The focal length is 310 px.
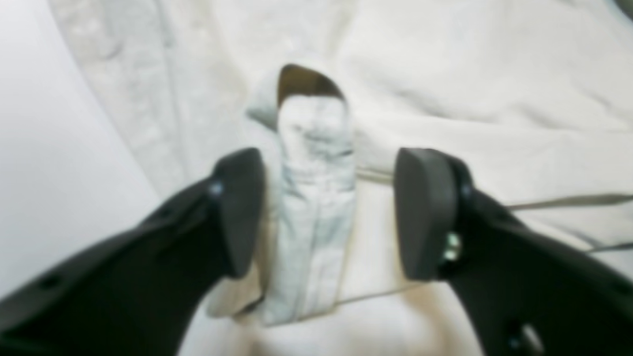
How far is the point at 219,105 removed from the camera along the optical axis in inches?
5.12

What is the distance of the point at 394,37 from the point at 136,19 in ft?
0.37

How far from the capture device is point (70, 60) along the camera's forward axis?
0.13 meters

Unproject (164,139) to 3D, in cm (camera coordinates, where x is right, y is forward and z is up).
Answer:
(-6.5, 13.8, 1.7)

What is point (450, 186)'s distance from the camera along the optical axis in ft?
0.27

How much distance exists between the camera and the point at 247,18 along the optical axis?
0.460 ft

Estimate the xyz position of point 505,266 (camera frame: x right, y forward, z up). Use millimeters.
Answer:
(43, 69, -20)

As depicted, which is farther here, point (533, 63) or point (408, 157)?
point (533, 63)

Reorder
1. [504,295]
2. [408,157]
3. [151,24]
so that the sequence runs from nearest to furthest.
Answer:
[504,295]
[408,157]
[151,24]

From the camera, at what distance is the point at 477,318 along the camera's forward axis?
0.08m

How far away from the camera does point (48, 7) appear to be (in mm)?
131

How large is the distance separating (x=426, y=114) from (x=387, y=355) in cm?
12.4

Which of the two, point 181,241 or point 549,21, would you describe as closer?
point 181,241

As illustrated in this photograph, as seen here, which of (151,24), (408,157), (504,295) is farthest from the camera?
(151,24)

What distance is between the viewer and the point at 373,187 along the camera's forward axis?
0.15 m

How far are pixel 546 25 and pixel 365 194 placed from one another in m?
0.14

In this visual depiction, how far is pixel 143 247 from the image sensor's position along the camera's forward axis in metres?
0.07

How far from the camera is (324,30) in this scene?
147mm

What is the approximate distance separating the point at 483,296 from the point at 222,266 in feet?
0.24

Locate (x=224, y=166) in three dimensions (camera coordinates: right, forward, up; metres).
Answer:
(-0.026, 0.092, 0.003)

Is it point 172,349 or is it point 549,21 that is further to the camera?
point 549,21

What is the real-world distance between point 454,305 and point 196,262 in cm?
13.6

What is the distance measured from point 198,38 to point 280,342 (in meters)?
0.14
